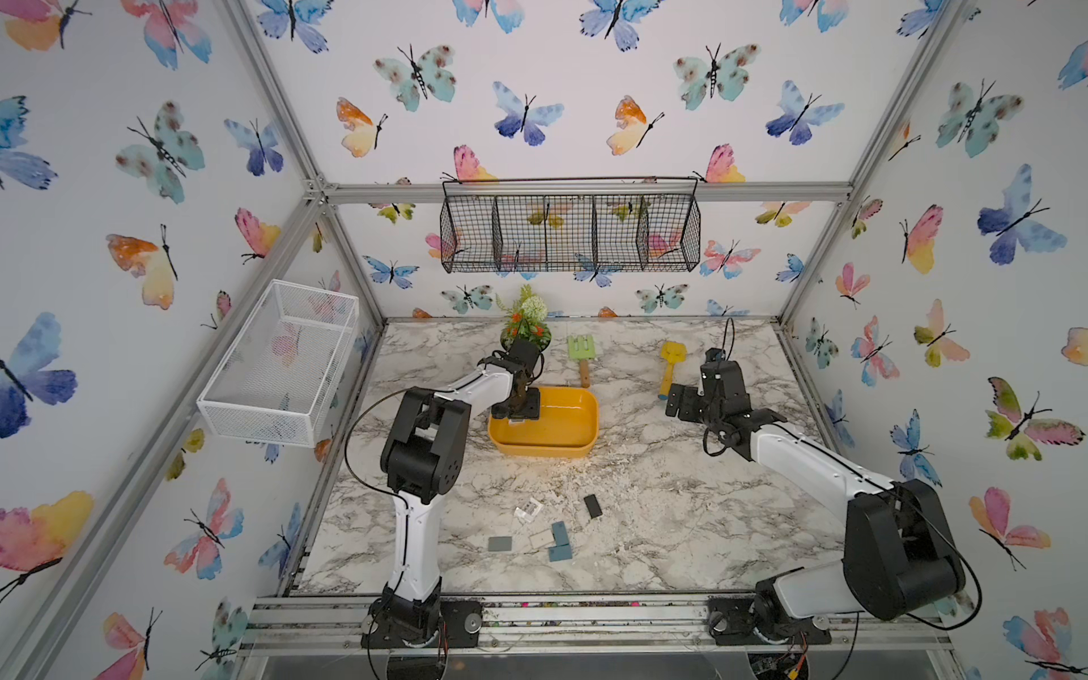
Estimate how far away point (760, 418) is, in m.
0.648
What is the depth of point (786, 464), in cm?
57.3
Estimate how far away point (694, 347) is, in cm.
117.7
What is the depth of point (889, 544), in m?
0.434
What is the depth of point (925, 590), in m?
0.433
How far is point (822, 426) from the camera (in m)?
1.045
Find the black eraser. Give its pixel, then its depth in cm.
(590, 500), 89.7 cm
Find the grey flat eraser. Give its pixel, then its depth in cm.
(494, 543), 84.8 cm
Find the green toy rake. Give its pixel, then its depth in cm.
(581, 348), 117.1 cm
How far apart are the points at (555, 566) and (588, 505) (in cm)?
13.3
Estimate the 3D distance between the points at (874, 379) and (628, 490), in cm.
58.3
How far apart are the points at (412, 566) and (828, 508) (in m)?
0.558
